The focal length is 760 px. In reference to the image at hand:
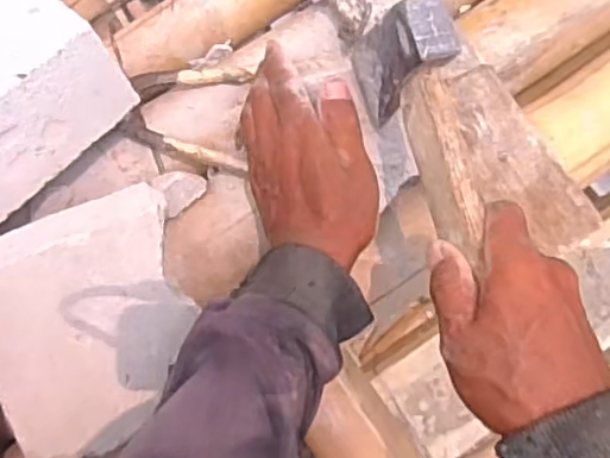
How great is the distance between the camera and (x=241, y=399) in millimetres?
393

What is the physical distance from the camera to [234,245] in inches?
20.90

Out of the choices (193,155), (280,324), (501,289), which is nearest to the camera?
(501,289)

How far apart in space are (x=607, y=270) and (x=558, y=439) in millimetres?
1001

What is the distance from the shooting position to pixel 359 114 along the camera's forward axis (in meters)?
0.471

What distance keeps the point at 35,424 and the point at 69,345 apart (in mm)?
50

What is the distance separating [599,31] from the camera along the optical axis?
577 millimetres

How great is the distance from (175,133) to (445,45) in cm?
23.0

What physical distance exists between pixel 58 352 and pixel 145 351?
5.0cm

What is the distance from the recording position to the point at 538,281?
0.367 meters

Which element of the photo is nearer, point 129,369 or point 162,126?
point 129,369

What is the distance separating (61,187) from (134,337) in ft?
0.457

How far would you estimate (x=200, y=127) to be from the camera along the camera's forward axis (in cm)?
54.3

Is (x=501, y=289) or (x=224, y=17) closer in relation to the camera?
(x=501, y=289)

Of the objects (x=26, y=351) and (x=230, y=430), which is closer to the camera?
(x=230, y=430)

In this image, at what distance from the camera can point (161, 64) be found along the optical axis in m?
0.556

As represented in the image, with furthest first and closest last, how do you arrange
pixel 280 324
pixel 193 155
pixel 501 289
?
pixel 193 155
pixel 280 324
pixel 501 289

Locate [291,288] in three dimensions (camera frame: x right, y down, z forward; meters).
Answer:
(-0.008, 0.032, 0.431)

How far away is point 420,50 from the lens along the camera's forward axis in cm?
38.4

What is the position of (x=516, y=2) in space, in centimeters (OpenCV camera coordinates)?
(15.6, -16.8, 55.8)

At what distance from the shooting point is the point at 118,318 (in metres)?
0.436

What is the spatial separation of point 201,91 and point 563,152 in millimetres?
267

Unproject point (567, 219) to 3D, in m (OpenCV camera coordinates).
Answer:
(0.168, -0.008, 0.501)
